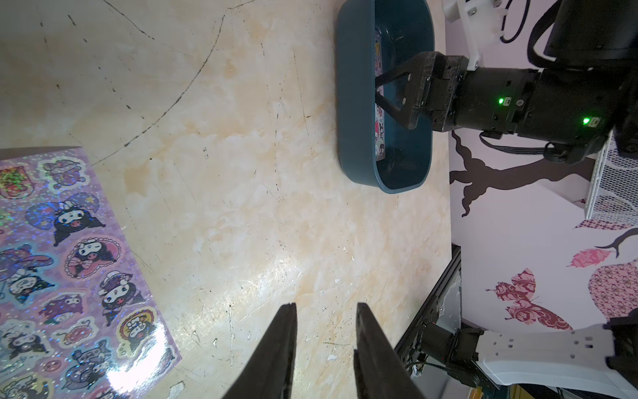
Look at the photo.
- Which is the more faraway one, the purple sheet at <69, 259> or the bare table at <241, 172>?
- The bare table.
- dist the spot at pixel <81, 98> to the bare table at <241, 172>, in cm? No need to be exact.
- About 11 cm.
- Check which of the spot at pixel <275, 34> and the spot at pixel <197, 289> is farther from the camera.
- The spot at pixel <275, 34>.
